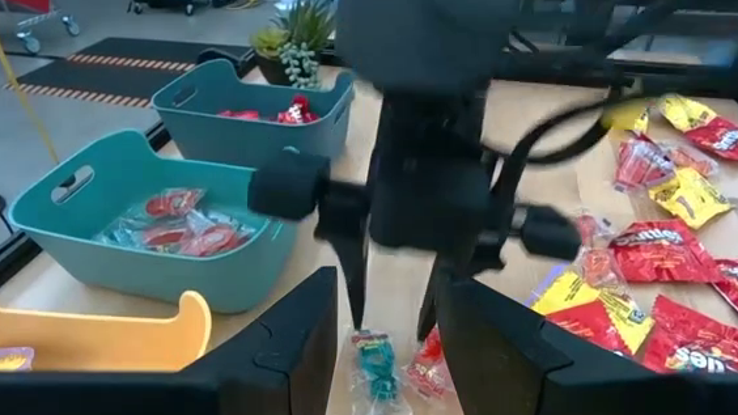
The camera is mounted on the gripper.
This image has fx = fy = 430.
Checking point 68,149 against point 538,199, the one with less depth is point 538,199.
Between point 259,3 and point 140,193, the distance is 165.7 inches.
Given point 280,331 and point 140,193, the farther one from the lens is point 140,193.
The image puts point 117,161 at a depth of 15.5 inches.
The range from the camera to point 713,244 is 15.2 inches.
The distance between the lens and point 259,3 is 159.6 inches.
